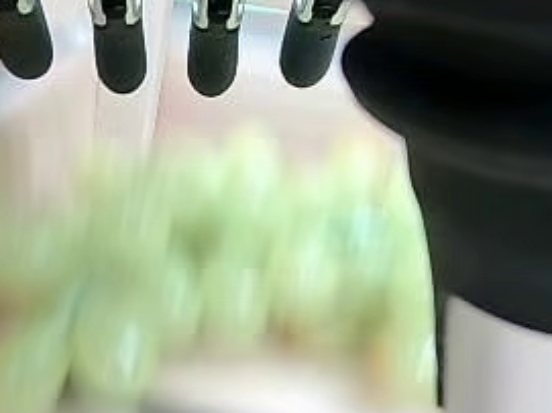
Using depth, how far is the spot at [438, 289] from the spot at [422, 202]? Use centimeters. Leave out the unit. 1.0
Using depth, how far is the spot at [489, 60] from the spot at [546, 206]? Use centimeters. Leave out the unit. 1.3
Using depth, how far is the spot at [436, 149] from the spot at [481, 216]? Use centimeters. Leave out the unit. 0.8
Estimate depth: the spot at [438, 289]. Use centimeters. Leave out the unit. 7.1
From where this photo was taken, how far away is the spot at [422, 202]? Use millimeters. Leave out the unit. 67
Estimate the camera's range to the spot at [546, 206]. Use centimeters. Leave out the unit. 5.7
